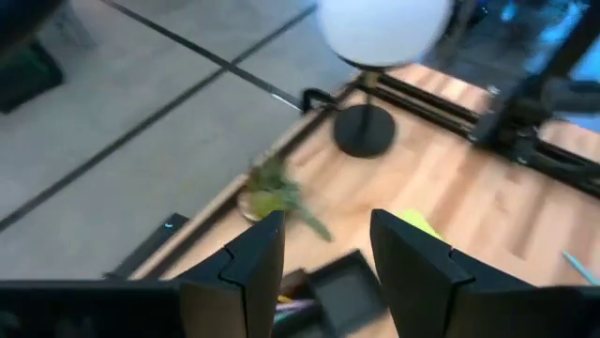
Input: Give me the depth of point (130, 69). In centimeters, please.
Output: 233.0 cm
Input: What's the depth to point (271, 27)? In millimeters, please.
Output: 2617 mm
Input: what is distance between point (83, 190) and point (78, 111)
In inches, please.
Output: 28.3 in
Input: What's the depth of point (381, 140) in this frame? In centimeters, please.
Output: 69.0 cm
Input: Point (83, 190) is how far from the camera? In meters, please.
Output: 1.681 m
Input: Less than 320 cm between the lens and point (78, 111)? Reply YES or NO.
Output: YES
